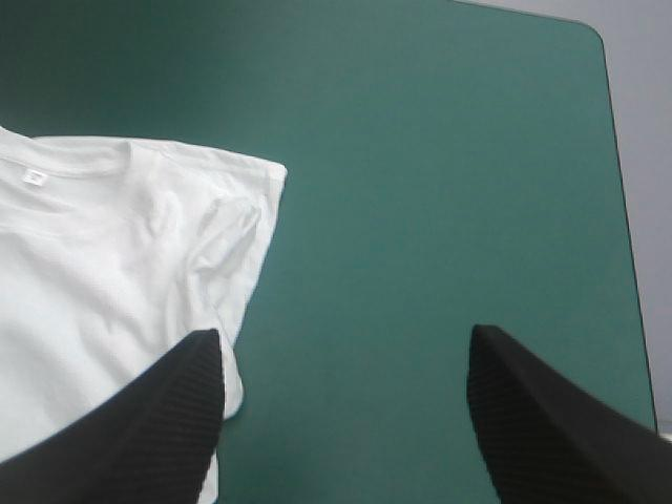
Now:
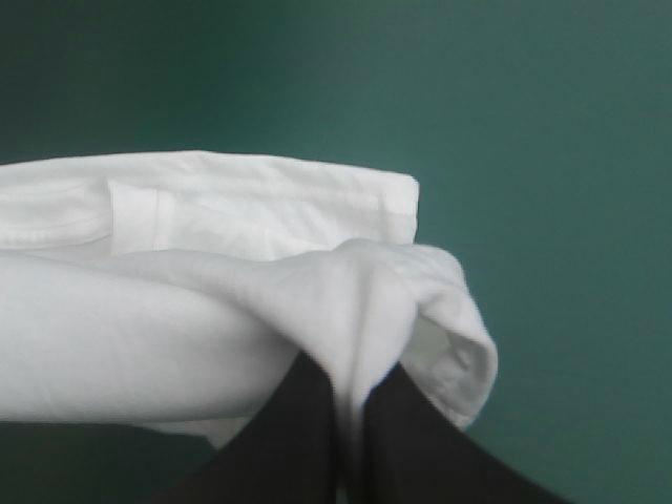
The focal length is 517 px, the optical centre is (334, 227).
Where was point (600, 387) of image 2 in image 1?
[355, 295]
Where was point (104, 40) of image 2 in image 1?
[97, 112]
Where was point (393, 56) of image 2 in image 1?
[261, 134]
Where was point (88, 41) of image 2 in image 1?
[88, 112]
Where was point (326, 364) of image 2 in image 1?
moved
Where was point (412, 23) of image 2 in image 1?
[272, 120]
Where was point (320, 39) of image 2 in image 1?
[223, 123]
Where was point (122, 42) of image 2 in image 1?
[108, 114]
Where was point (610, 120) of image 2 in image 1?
[366, 173]
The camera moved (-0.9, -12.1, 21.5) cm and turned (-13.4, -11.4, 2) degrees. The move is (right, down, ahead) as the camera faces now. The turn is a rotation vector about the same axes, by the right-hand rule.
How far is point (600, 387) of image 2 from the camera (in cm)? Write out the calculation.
Same point in image 1: (355, 295)
Lens distortion: small
With the camera's turn undone = (355, 295) rotated by (13.4, 11.4, -2) degrees = (461, 171)
Parallax in y = 171 - 387 = -216 px
Pixels from centre = 171 - 227 = -56 px
Depth = (focal length * move down - pixels from centre * move ahead) / parallax = (517 * (-12.1) - (-56) * 21.5) / (-216) = (-6255.7 - (-1204)) / (-216) = -5051.7 / (-216) = 23.4 cm
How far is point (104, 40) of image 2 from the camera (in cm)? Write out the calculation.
Same point in image 1: (97, 112)
Lens distortion: small
With the camera's turn undone = (97, 112) rotated by (13.4, 11.4, -2) degrees = (194, -4)
Parallax in x = 194 - 104 = 90 px
Pixels from centre = 194 - 334 = -140 px
Depth = (focal length * move right - pixels from centre * move ahead) / parallax = (517 * (-0.9) - (-140) * 21.5) / 90 = (-465.3 - (-3010)) / 90 = 2544.7 / 90 = 28.3 cm
